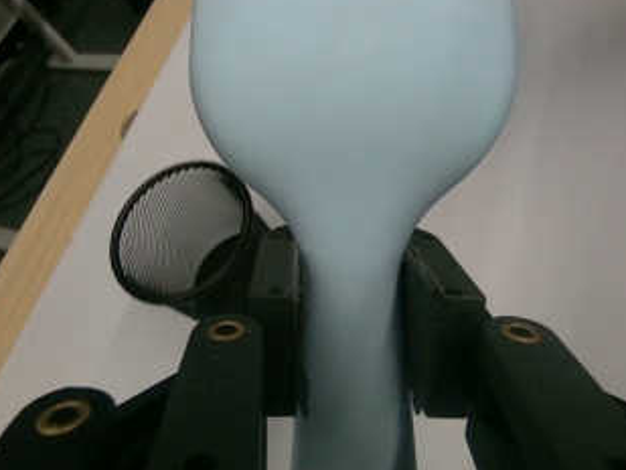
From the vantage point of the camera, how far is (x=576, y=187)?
0.981ft

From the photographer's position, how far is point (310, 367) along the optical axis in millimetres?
90

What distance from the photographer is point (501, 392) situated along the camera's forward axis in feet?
0.202

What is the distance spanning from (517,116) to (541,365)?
0.317m

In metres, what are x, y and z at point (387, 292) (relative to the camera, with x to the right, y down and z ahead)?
(0.016, 0.012, 0.092)

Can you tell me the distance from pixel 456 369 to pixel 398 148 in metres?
0.040

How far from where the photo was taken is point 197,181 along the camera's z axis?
10.72 inches

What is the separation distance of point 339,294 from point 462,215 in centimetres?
24.4

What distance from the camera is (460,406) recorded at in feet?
0.259

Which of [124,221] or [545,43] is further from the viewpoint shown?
[545,43]

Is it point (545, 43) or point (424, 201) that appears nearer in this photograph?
point (424, 201)

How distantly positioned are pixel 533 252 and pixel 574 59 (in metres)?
0.168

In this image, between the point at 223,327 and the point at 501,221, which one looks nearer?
the point at 223,327

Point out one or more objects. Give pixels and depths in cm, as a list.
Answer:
- brush handle [355,325]: 9.0 cm

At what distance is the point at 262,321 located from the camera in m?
0.075

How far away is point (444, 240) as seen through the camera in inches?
12.10

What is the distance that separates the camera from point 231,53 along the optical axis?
0.249 feet

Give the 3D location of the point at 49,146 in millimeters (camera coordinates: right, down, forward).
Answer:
(-950, -318, 1555)
